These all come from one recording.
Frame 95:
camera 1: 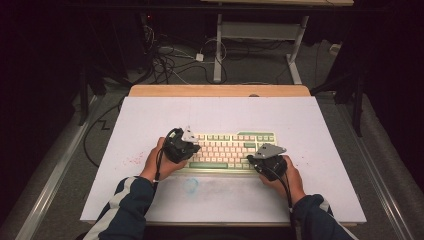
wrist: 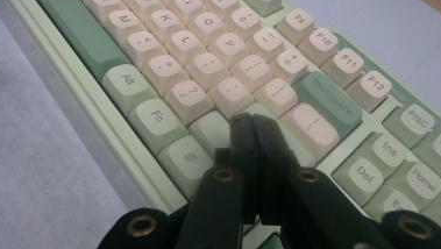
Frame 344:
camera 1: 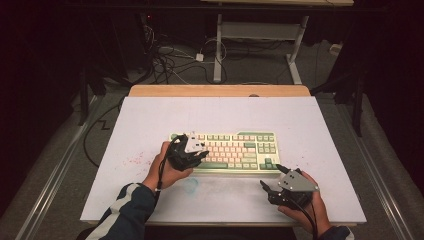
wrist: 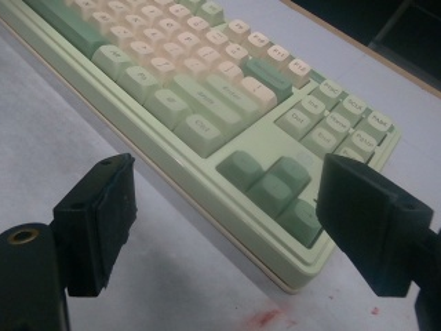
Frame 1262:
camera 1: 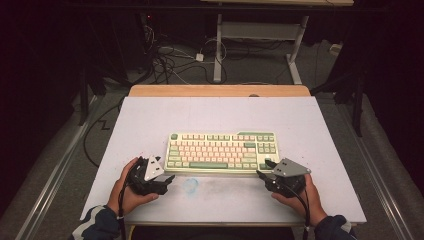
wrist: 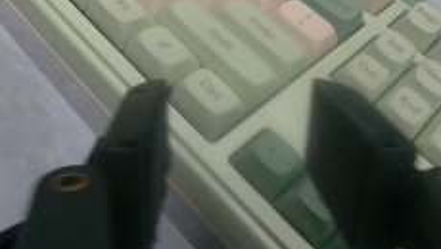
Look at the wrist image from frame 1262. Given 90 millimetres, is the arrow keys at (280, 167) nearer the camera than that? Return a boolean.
false
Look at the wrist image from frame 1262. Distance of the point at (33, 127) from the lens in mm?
Looks like 142 millimetres.
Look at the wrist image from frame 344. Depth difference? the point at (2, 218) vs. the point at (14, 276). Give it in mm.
It's 66 millimetres farther away.
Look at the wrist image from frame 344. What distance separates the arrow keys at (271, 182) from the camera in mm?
Maybe 145 millimetres.
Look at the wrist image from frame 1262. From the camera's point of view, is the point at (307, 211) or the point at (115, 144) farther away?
The point at (307, 211) is more distant.
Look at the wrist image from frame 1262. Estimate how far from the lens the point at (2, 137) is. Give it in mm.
Its depth is about 137 millimetres.
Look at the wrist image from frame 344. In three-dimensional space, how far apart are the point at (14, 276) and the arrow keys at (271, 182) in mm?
I get 112 millimetres.
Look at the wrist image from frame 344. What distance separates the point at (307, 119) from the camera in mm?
Estimated at 186 millimetres.
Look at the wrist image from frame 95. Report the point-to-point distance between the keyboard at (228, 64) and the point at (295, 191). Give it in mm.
85 millimetres
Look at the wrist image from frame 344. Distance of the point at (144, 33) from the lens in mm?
Roughly 192 millimetres.
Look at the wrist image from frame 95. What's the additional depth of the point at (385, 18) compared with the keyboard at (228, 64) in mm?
The point at (385, 18) sits 112 millimetres further back.
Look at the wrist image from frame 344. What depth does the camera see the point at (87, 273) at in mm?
67 millimetres or so.
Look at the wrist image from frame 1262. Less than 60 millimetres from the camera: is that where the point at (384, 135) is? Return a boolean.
false
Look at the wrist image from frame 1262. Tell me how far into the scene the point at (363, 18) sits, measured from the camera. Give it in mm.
About 182 millimetres from the camera.
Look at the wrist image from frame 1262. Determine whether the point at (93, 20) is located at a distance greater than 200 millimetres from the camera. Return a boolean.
false
